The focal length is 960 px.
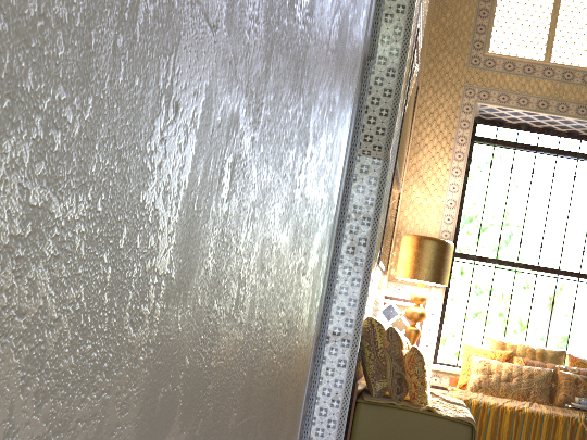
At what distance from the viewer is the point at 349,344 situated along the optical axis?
9.18m

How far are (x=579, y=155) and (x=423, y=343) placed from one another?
3942 mm

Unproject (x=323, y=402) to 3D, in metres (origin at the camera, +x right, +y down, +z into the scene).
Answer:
(0.28, 1.75, 9.16)

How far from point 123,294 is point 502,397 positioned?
11813mm

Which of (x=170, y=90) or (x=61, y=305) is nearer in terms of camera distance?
(x=61, y=305)

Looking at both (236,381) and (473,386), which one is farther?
(473,386)

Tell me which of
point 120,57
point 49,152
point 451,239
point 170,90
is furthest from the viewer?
point 451,239

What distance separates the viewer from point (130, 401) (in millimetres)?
2078

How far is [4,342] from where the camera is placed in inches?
55.8

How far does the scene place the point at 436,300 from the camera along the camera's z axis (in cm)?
1405

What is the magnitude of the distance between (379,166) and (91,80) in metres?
7.81

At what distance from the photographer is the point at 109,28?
1.66 meters

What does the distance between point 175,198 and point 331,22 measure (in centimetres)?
218

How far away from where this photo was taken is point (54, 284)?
157 centimetres

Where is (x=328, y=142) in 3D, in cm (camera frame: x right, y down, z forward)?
(17, -37, 475)

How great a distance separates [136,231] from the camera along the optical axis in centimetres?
195

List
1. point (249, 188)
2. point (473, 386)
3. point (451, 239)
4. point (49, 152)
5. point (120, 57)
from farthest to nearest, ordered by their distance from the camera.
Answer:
point (451, 239)
point (473, 386)
point (249, 188)
point (120, 57)
point (49, 152)

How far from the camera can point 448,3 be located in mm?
14511

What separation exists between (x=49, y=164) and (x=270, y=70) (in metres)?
1.62

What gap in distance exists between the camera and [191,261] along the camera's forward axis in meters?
2.43

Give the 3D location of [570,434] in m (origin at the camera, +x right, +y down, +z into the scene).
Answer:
(3.65, 2.82, 12.28)

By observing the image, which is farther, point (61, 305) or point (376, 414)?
point (376, 414)

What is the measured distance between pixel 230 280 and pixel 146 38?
3.94 feet
